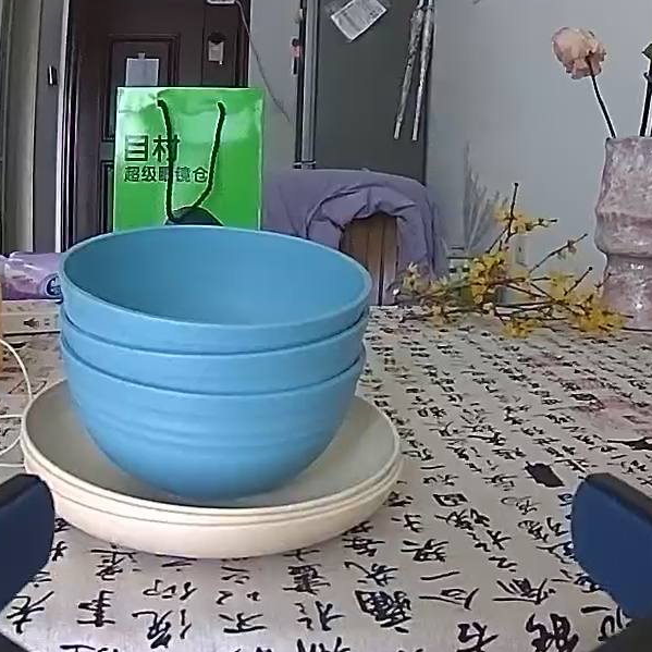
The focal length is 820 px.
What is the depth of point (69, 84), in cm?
497.8
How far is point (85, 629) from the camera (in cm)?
28.0
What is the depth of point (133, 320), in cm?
31.3
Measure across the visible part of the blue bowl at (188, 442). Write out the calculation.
Real size ≈ 11.3 cm
Edges: (82, 421), (336, 431)
Size in pixels = √((336 - 82)² + (431 - 421)²) = 254 px
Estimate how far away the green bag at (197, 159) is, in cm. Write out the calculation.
Real size ≈ 16.7 cm
Edges: (114, 159), (262, 159)
Size in pixels = 262 - 114 = 148 px
Depth = focal length × real size / size in pixels = 820 × 16.7 / 148 = 92.5 cm
